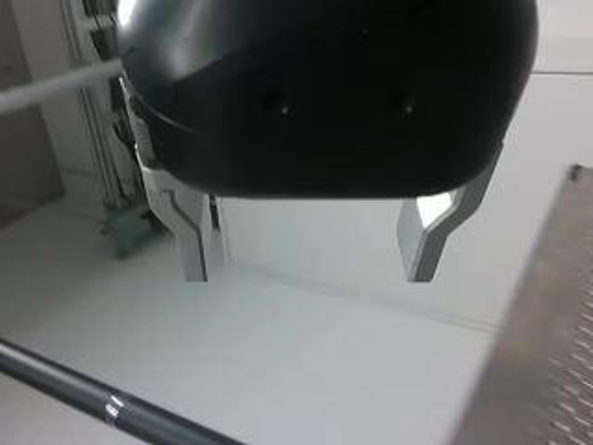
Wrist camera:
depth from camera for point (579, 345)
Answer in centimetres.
46.3cm.
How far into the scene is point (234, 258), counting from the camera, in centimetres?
186.7cm.
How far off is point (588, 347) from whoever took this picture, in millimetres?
461mm.
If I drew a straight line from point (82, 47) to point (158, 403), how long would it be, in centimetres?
111.6cm.
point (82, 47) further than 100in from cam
No.
